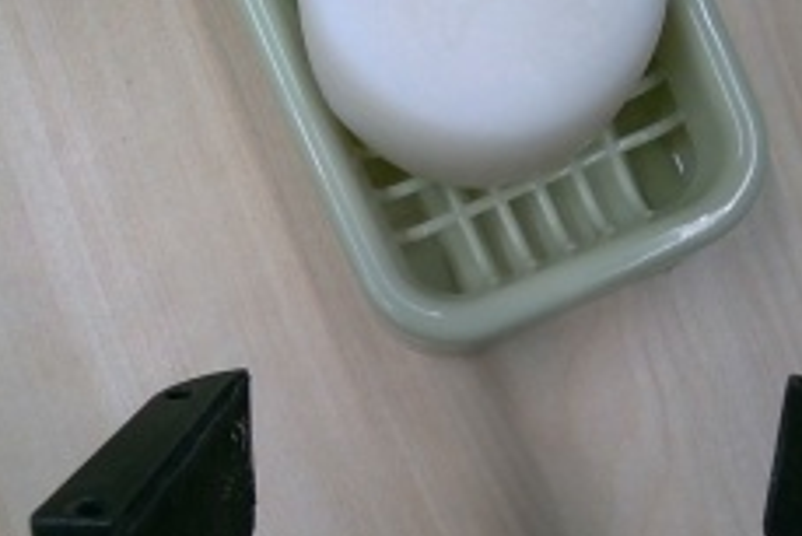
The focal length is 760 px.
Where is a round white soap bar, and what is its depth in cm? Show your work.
Pixel: (481, 40)
Edges: (313, 63), (646, 63)
Span in the image = 646 − 313 = 333 px
Actual span ≈ 5.7 cm
Distance = focal length × actual span / span in the image = 760 × 5.7 / 333 = 13.0 cm
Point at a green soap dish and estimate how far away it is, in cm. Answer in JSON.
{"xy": [478, 260], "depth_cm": 16.2}
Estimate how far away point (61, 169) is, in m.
0.180
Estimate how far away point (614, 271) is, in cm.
14.7
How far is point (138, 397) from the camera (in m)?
0.180
